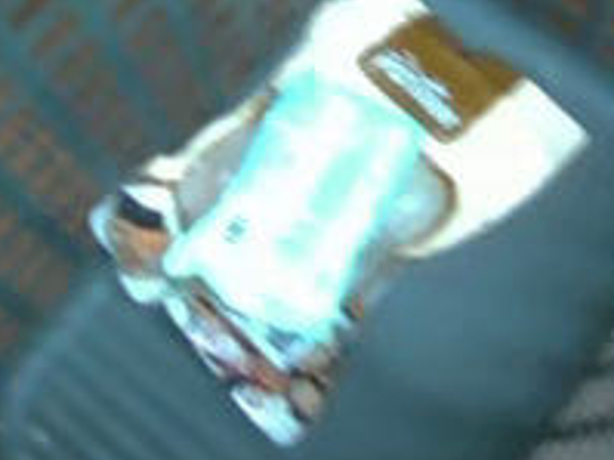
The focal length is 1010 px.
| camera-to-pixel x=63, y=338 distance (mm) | 519 |
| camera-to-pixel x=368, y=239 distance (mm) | 481 |
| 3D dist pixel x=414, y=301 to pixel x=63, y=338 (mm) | 181 |
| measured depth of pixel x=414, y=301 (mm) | 515 |
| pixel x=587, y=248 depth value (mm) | 515 |
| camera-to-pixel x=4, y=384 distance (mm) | 507 |
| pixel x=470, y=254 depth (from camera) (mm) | 520 |
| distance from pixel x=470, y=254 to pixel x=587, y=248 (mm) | 60 |
